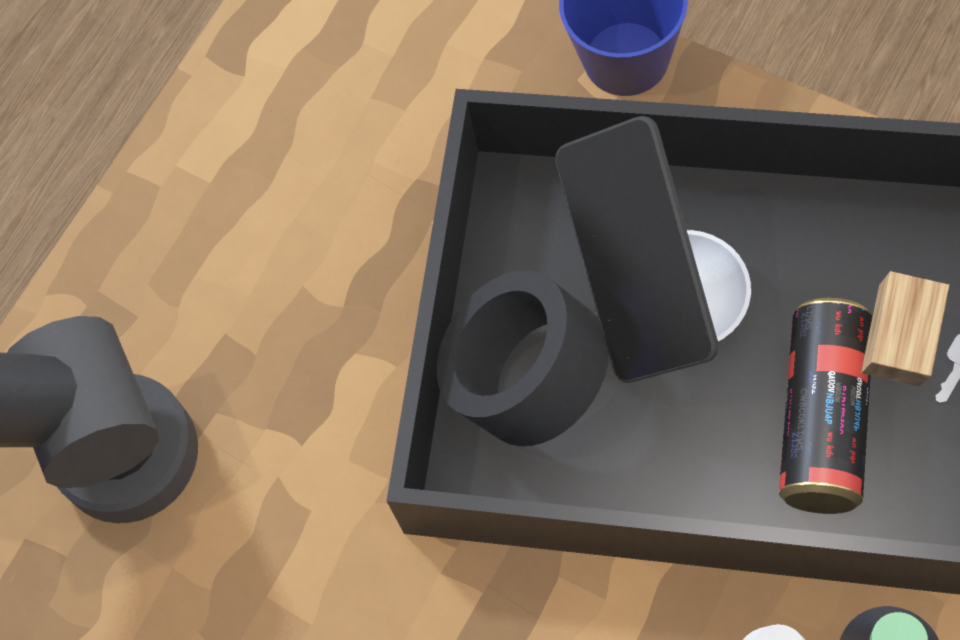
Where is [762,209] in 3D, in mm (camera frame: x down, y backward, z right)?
(-78, -1221, 199)

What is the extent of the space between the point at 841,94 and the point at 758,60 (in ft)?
0.393

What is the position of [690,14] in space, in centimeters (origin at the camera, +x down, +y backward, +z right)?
(-41.5, -235.0, 28.6)

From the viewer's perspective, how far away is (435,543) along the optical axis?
3.787 ft

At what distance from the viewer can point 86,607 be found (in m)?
1.163

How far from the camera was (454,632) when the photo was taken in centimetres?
112.9

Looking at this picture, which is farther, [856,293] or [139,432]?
[856,293]

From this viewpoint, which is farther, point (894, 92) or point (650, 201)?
point (894, 92)

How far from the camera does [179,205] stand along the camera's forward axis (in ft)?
4.188

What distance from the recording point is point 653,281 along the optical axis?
1.101m

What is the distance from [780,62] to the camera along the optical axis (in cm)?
230.6

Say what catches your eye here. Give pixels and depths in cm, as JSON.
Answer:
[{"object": "can", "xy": [826, 407], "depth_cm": 110.3}, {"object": "block", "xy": [905, 329], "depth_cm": 108.5}]

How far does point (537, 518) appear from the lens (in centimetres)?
107.9

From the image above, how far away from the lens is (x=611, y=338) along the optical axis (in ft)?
3.690

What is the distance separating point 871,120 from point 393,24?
376mm

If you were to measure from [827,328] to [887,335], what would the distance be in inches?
1.95

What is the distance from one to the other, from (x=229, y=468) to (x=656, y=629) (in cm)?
31.2

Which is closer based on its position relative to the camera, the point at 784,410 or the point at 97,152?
the point at 784,410
